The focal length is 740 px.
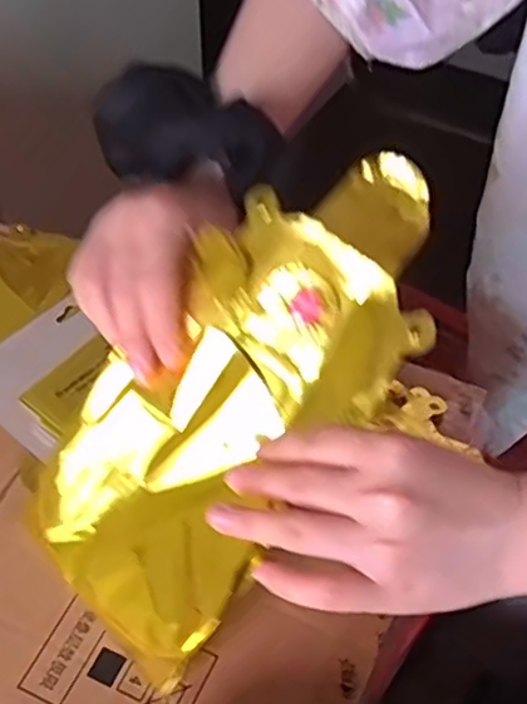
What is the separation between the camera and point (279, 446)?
34.1 cm

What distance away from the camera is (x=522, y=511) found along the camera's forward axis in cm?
30.7

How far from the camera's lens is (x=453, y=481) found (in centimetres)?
30.3

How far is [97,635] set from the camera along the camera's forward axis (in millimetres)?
385

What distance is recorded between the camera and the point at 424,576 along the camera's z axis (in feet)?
0.971

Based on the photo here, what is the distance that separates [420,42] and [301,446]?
0.253 metres

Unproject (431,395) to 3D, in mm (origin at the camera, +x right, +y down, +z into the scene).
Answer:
(112, 34, 508)

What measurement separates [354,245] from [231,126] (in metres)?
0.100

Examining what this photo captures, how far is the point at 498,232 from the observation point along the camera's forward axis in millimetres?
594

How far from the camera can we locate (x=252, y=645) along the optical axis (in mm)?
388

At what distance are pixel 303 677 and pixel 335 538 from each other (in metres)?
0.130

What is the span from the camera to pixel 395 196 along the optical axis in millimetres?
358

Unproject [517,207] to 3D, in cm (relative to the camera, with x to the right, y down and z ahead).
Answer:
(17.8, -9.2, 57.2)

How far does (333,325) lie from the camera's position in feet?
1.156

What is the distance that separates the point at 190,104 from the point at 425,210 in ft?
0.466

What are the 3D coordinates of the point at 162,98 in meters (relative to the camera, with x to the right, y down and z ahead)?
(-0.053, -0.122, 0.419)
